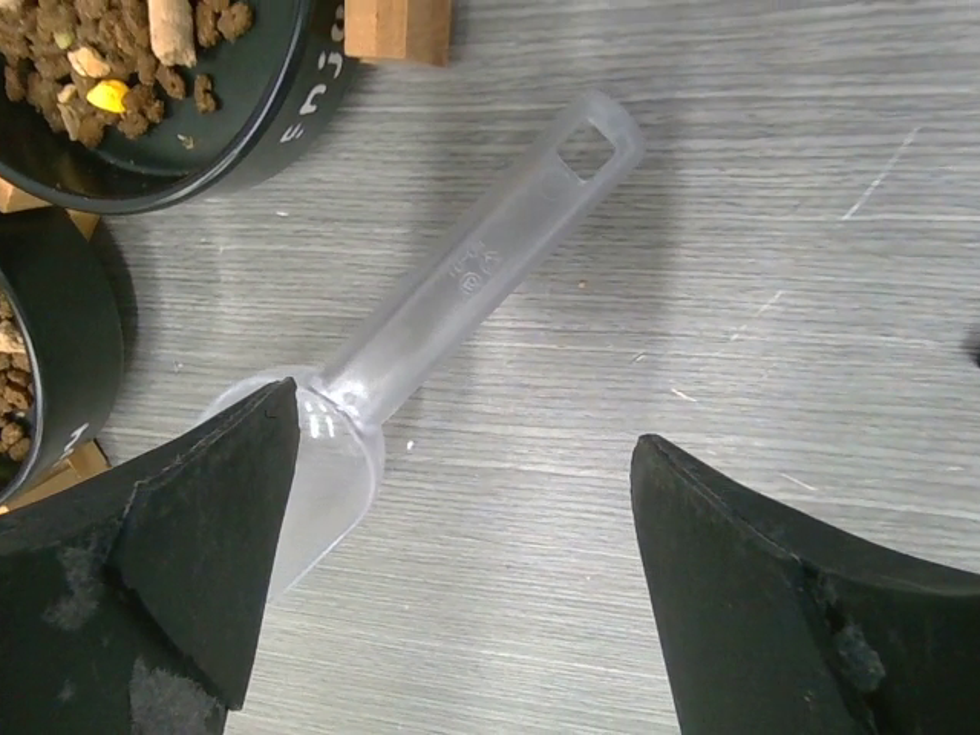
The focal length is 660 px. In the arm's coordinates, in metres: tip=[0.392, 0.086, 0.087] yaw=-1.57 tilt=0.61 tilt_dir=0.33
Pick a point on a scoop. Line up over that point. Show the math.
Scoop: pixel (476, 276)
Where the gripper would land: (513, 354)
Offset right in the picture ≈ -0.009 m
Offset up in the picture ≈ 0.027 m
Picture right, in the arm's axes = (cos(yaw), sin(yaw)) = (cos(-1.57), sin(-1.57)) = (0.001, -1.000)
Picture up, in the arm's axes = (-sin(yaw), cos(yaw)) = (1.000, 0.001)
Move = offset right · picture right + offset up · picture up = -0.009 · (0.001, -1.000) + 0.027 · (1.000, 0.001) = (0.027, 0.009) m
New position = tip + move = (0.392, 0.086) + (0.027, 0.009) = (0.419, 0.095) m
Distance to move = √(0.027² + 0.009²) = 0.028 m
Lined up before the move (within 0.02 m)? 0.028 ≥ 0.02, so no
